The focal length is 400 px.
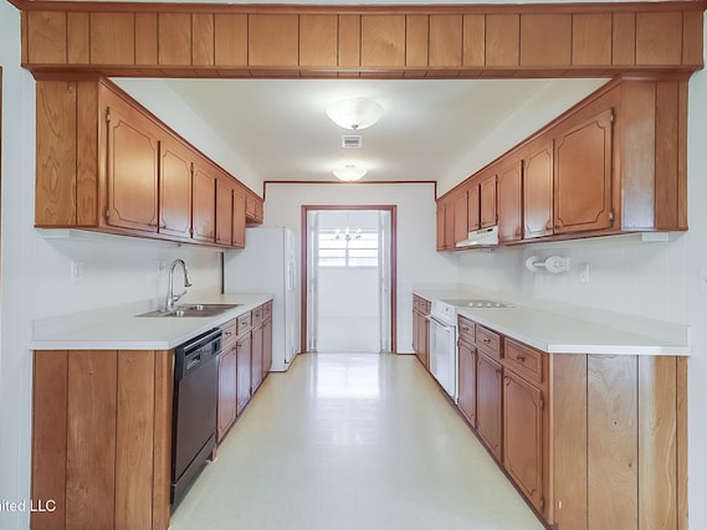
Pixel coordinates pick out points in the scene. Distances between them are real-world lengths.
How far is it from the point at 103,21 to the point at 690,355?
294 centimetres

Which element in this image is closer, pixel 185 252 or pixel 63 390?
pixel 63 390

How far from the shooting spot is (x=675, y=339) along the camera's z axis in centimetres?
185

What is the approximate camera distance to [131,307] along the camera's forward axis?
2.62 m

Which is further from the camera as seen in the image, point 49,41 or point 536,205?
point 536,205

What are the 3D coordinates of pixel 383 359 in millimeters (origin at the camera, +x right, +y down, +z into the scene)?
(378, 1210, 5147)

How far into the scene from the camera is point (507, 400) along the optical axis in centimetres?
229

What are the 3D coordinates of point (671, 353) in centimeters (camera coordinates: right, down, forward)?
(141, 39, 182)

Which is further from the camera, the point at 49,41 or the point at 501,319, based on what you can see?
the point at 501,319

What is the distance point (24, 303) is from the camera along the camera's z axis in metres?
1.76

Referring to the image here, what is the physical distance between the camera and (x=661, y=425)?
6.01 feet

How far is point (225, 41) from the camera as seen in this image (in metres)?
1.71

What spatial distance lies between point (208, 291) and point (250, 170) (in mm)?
1543

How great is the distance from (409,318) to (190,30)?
173 inches

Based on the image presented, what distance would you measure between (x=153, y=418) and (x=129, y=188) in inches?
45.2

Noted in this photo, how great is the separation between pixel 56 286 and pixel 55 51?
107 centimetres

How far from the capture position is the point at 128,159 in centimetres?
202

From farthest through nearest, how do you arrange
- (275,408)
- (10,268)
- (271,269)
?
(271,269) → (275,408) → (10,268)

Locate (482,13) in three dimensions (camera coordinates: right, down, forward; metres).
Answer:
(0.55, -1.08, 1.72)

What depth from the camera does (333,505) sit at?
209 cm

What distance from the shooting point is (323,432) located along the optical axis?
9.62ft

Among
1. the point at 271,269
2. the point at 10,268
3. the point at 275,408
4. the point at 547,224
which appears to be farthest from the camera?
the point at 271,269

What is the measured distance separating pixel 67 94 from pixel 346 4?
132 centimetres
